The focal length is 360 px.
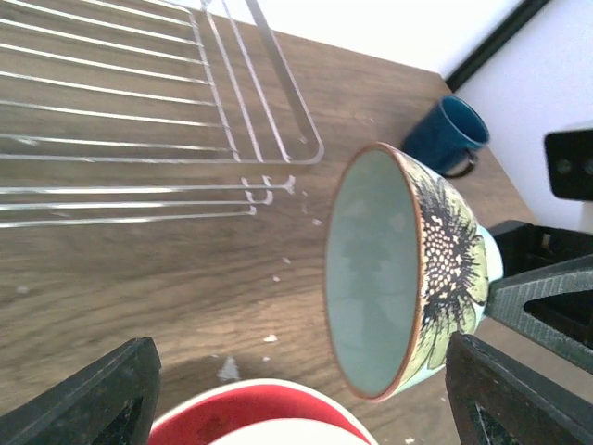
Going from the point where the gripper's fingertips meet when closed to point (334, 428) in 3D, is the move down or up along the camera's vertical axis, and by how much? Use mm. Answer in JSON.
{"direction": "down", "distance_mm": 84}

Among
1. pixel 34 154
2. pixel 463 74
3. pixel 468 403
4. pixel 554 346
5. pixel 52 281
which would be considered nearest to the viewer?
pixel 468 403

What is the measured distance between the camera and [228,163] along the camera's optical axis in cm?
21.3

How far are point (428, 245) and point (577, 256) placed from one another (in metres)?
0.135

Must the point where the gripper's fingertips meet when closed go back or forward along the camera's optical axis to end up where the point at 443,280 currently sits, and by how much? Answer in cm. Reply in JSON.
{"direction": "forward", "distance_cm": 3.2}

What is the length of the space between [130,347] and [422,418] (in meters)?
0.316

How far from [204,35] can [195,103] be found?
0.130 meters

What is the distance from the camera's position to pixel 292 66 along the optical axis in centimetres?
51.5

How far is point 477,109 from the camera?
77.3 centimetres

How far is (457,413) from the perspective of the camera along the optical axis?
89 millimetres

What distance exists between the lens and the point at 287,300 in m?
0.318

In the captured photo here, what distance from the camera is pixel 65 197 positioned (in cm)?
27.1

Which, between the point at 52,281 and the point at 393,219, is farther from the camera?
the point at 52,281

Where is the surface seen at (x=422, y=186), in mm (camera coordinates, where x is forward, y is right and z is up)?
(136, 46, 15)

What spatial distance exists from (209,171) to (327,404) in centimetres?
17.4

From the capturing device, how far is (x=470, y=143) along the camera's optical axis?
46.6 centimetres

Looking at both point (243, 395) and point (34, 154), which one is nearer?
point (243, 395)

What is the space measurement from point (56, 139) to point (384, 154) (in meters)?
0.269

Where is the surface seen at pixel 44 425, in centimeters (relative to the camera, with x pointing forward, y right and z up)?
(5.5, -3.9, -3.1)

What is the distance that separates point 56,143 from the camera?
0.289 metres

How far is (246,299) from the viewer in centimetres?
29.9

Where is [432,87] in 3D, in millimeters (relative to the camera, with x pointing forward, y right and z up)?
(724, 265, 277)

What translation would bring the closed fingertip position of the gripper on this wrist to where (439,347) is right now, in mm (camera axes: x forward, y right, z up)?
(37, 51, -10)

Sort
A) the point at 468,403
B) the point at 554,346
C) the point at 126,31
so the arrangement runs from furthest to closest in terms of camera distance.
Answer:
1. the point at 126,31
2. the point at 554,346
3. the point at 468,403

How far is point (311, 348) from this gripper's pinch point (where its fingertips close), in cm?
22.2

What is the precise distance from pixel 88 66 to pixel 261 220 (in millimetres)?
221
